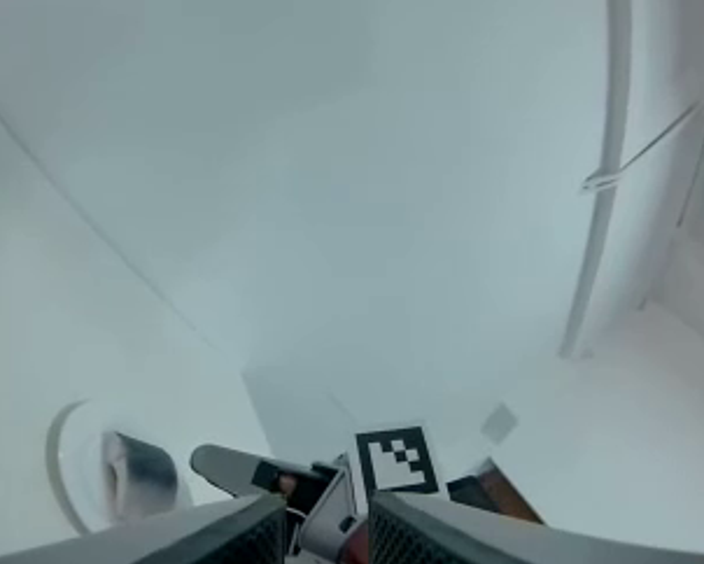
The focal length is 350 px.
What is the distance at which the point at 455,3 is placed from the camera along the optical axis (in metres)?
0.595

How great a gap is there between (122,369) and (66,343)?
0.274 feet

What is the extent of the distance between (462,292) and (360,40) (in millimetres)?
778

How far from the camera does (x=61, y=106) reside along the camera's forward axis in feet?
1.273

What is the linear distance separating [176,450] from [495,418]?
6.558 feet

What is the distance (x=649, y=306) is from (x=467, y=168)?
89.12 inches

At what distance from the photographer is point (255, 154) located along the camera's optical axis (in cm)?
58.0

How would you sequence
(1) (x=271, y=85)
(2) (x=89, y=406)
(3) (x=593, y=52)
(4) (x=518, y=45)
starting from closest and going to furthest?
(2) (x=89, y=406)
(1) (x=271, y=85)
(4) (x=518, y=45)
(3) (x=593, y=52)

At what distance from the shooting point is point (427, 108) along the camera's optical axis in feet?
2.279

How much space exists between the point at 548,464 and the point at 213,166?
2.162 metres

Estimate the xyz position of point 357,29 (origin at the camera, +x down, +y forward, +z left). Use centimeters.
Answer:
(-43.6, 54.6, -1.4)

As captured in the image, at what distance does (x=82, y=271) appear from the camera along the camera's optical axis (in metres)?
0.388

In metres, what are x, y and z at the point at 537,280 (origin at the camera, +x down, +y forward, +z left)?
(-0.014, 1.318, -0.732)

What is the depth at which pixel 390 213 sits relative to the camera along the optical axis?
2.607 feet

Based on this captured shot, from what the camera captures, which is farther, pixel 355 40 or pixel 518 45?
pixel 518 45

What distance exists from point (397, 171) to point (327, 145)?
0.176m

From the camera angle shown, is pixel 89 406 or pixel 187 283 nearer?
pixel 89 406

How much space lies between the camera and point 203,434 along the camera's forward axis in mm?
437

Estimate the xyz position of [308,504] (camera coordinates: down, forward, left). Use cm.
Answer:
(15.9, 22.1, 3.0)

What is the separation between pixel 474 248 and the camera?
1.009 m

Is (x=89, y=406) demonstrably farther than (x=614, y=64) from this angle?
No

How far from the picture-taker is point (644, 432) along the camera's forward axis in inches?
64.42

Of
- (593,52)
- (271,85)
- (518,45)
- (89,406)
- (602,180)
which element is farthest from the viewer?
(602,180)
